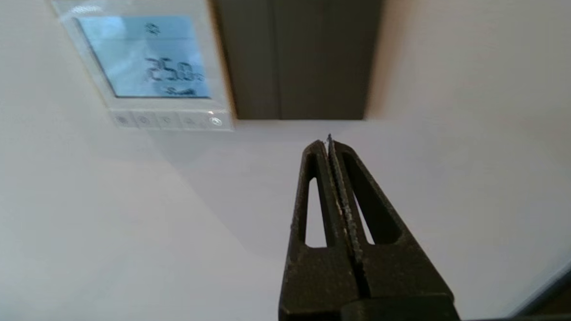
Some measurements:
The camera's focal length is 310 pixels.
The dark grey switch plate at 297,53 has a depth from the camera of 7.8in.
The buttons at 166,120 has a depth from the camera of 9.3in.
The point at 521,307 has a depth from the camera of 16.2in.
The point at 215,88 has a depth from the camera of 8.5in.
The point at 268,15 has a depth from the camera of 7.2in.
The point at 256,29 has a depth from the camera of 7.4in.
